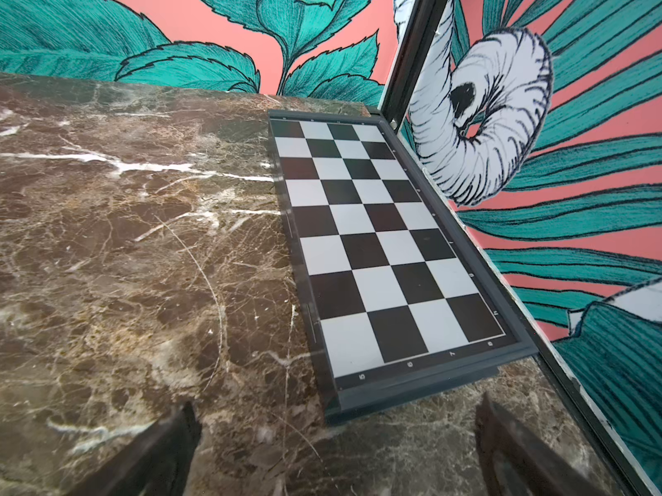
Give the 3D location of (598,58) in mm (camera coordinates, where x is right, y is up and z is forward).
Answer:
(215, 142, 225)

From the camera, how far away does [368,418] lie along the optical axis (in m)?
0.158

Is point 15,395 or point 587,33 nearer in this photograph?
point 15,395

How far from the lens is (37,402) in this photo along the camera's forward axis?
13.4 cm

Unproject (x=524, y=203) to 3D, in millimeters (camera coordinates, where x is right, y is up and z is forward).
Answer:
(202, 43, 290)

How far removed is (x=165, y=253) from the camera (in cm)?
19.8

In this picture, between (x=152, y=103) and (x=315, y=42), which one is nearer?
(x=152, y=103)

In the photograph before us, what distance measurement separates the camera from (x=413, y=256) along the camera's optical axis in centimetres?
19.0

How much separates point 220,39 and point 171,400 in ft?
1.251

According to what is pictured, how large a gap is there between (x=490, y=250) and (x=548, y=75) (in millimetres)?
169

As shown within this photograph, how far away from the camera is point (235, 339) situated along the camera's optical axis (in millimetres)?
171

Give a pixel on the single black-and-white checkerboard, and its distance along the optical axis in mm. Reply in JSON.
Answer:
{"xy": [371, 239], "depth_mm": 192}

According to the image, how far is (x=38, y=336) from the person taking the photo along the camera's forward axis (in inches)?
5.93

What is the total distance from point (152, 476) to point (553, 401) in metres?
0.233

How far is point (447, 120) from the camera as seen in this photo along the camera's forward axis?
0.385 meters

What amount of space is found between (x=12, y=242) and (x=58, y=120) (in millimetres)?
138

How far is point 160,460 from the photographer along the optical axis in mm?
74

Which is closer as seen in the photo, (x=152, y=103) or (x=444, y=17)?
(x=152, y=103)
